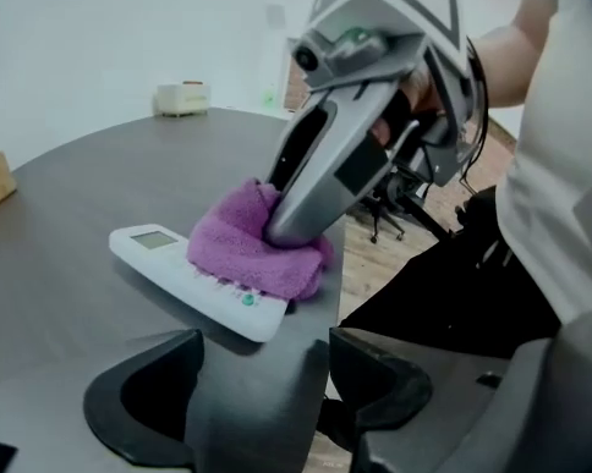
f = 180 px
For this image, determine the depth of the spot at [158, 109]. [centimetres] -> It's 56.2 cm away.
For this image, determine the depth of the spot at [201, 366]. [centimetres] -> It's 7.9 cm away.
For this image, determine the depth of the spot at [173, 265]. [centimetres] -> It's 9.0 cm away.
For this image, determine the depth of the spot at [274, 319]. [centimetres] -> It's 8.9 cm away.
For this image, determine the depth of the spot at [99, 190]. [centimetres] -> It's 16.0 cm away.
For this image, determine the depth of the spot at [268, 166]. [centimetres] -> It's 31.5 cm away.
